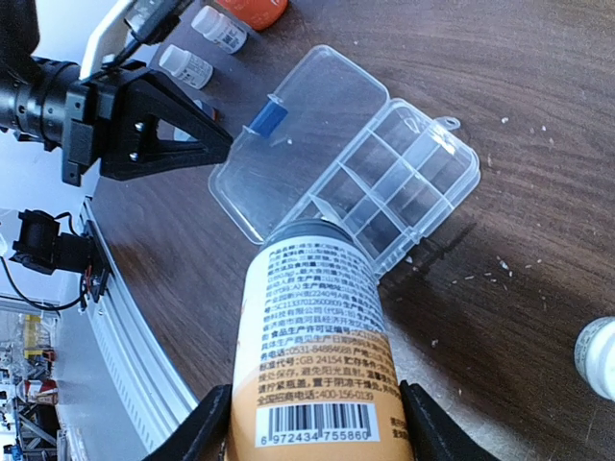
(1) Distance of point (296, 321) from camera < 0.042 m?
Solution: No
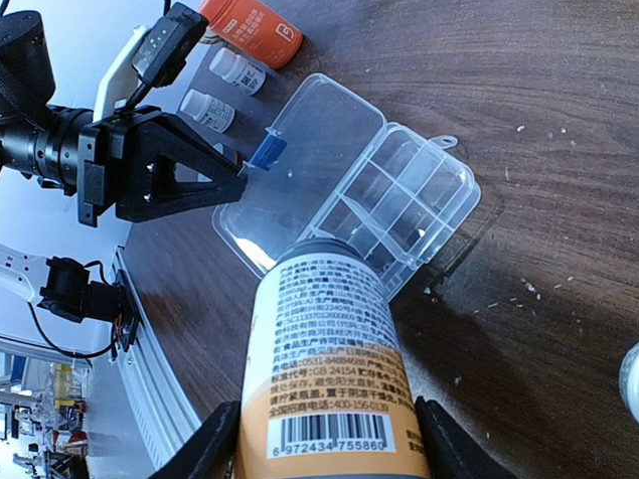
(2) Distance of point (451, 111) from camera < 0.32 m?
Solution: Yes
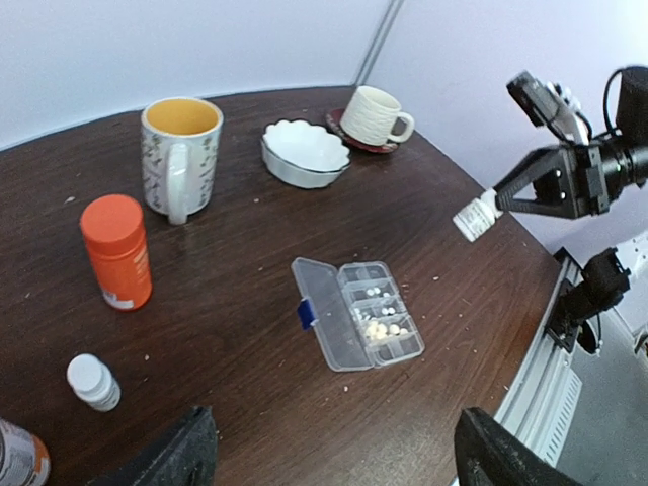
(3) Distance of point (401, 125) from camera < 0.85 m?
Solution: Yes
